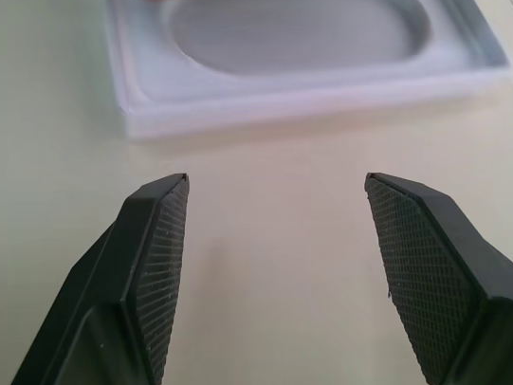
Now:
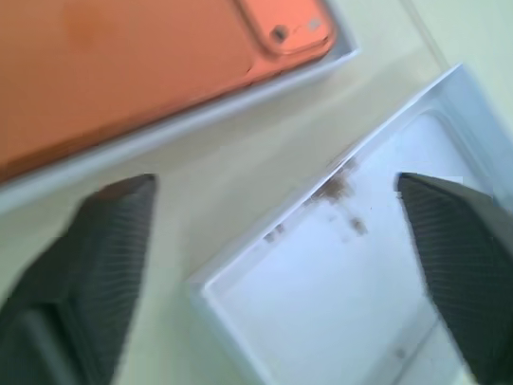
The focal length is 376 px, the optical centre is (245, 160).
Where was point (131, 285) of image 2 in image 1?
on the gripper
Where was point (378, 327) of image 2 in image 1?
out of view
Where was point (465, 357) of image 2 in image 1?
on the gripper
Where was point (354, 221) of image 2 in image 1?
out of view
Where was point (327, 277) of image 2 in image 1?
out of view
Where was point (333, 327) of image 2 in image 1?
out of view
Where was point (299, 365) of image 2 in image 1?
out of view
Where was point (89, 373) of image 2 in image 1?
on the gripper
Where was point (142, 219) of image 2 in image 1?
on the gripper
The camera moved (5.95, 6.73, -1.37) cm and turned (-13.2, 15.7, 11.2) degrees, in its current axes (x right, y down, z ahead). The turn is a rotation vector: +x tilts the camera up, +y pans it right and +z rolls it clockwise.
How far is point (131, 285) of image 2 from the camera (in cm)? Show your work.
In image 1: it moves with the camera, so can't triangulate
Estimated depth ≈ 7.9 cm
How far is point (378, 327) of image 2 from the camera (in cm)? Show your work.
In image 1: out of view, so can't triangulate
Estimated depth ≈ 18.5 cm
